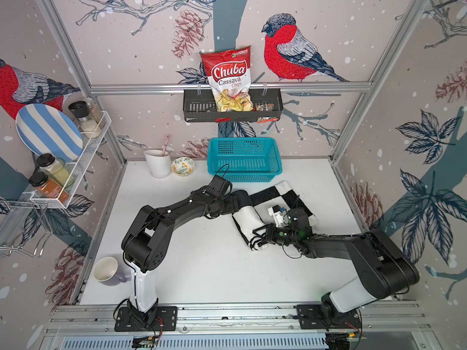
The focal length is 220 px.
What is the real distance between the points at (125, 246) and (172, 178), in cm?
65.7
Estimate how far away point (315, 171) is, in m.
1.202
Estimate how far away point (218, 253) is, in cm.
89.5
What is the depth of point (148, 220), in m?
0.523
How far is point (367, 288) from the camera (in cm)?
48.0
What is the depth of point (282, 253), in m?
0.816
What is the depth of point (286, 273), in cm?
84.7
